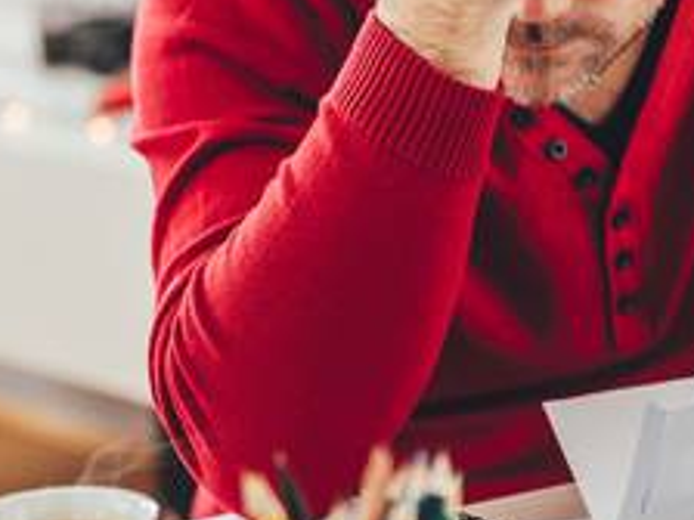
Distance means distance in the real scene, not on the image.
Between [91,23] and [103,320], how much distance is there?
0.48 meters

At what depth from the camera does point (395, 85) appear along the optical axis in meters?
1.13

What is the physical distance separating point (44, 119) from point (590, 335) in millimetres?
1751

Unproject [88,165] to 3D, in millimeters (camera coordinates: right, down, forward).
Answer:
(-341, -125, 2852)

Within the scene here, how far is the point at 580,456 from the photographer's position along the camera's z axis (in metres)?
1.17

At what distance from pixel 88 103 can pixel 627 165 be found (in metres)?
1.74

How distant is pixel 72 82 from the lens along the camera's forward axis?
3.11 meters

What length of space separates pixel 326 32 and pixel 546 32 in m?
0.19

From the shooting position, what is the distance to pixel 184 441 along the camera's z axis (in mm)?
1231

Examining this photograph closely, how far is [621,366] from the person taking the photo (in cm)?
140

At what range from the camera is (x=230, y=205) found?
4.11 feet

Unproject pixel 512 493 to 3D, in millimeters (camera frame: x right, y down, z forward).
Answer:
(102, 143, 1337)

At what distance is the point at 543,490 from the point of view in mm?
1223

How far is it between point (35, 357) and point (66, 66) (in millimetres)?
437

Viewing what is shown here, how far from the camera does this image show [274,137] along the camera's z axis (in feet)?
4.28

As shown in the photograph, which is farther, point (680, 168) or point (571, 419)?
point (680, 168)

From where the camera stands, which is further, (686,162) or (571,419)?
(686,162)

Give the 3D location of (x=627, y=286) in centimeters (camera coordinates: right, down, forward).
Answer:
(18, 2, 137)

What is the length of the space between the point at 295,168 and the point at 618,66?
303mm

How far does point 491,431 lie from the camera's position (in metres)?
1.37
